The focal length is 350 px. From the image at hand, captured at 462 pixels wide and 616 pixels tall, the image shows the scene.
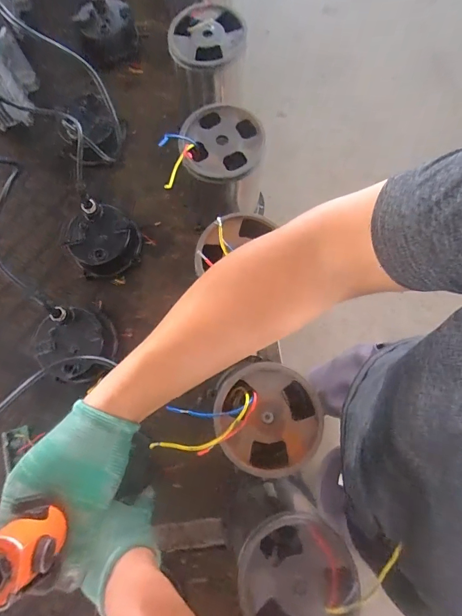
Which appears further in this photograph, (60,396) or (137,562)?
(60,396)

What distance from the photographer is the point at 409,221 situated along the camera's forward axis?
0.25 meters

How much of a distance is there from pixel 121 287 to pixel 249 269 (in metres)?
0.40

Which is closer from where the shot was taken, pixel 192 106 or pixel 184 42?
pixel 184 42

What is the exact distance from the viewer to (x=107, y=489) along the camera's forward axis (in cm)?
27.7

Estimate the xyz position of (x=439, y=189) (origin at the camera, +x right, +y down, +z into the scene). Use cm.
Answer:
(13.8, -8.0, 23.7)

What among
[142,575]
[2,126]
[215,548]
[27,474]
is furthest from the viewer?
[2,126]

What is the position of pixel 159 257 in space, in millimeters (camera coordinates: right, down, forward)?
(-134, -96, 634)

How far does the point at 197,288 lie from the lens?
0.31 meters

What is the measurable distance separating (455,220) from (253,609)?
38.8 cm

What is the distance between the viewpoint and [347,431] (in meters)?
0.52

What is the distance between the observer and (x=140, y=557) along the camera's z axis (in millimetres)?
376

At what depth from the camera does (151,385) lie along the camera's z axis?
300mm

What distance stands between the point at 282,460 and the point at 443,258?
0.845ft

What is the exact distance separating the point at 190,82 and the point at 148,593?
0.65 meters

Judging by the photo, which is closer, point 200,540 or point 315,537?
point 315,537

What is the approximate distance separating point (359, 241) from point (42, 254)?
56.8 centimetres

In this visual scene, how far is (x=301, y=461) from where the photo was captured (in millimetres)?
381

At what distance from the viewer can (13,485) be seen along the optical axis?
10.43 inches

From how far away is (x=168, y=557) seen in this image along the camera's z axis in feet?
1.75

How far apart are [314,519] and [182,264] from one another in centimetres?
43.3

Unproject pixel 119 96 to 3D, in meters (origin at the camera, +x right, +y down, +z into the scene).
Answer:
(-0.232, -0.440, 0.680)

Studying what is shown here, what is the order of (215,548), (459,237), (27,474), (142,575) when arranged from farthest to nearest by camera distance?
(215,548), (142,575), (27,474), (459,237)
